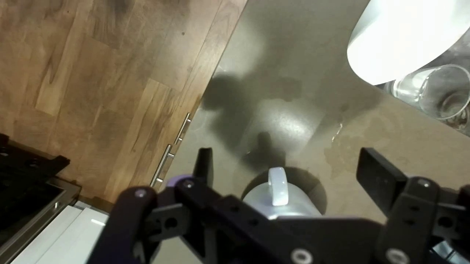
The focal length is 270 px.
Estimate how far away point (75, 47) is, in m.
1.110
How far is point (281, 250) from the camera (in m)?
0.073
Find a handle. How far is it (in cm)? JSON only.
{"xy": [276, 174], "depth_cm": 22.6}
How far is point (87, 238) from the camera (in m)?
1.109
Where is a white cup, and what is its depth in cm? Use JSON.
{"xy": [278, 199], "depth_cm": 22.4}
